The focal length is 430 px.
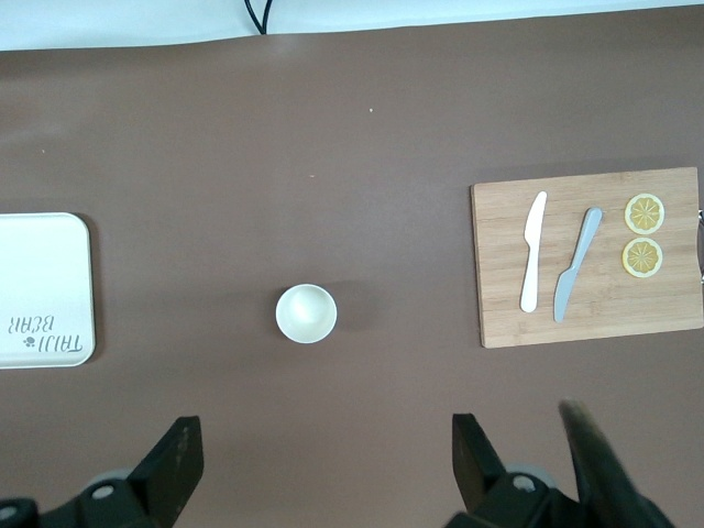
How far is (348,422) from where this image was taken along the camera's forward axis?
630mm

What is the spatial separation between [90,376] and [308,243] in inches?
14.70

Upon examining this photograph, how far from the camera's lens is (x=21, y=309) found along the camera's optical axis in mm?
606

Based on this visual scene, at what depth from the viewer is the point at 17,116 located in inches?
23.31

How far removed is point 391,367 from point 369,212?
230 mm

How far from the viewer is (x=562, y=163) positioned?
0.617 m

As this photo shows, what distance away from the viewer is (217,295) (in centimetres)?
61.6

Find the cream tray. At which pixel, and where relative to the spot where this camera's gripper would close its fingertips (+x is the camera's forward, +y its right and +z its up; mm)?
[43, 264], offset (440, -434, 62)

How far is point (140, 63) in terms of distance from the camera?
0.594 m

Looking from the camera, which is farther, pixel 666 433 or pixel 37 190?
pixel 666 433

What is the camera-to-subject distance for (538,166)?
2.023 ft

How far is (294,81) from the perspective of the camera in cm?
60.2

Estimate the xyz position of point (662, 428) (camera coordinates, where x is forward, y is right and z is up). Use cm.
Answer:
(64.3, 47.0, -24.8)

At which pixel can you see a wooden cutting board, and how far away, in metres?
(587,259), 0.609 metres

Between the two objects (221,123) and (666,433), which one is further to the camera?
(666,433)

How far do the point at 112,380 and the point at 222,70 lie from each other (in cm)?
47.4

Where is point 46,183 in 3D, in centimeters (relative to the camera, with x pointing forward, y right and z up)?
(59.9, -43.7, 11.7)
